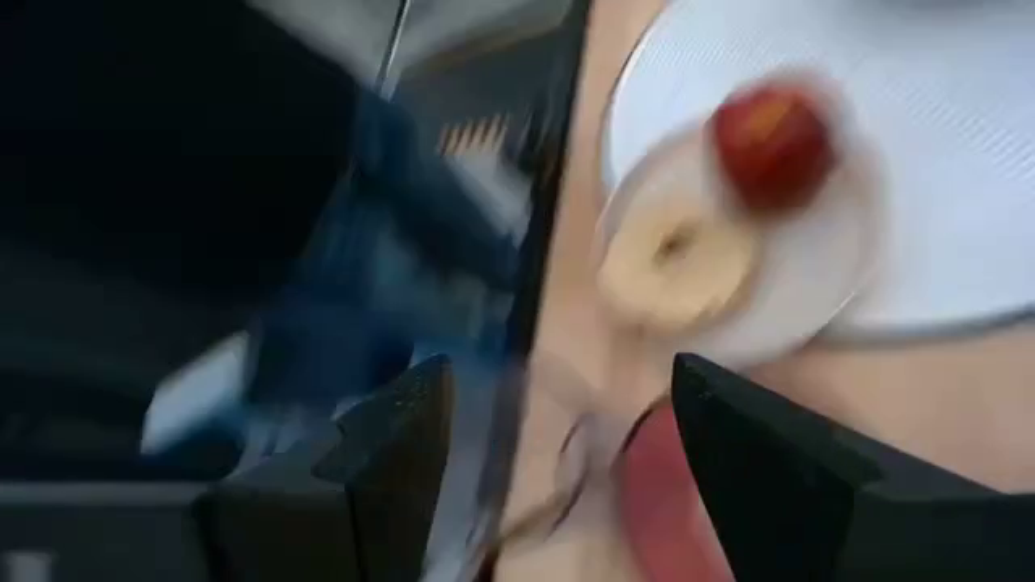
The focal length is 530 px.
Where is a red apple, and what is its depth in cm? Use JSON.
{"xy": [770, 128], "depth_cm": 29.0}
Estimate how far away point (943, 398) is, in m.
0.274
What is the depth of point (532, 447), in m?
0.406
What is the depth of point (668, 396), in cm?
35.6
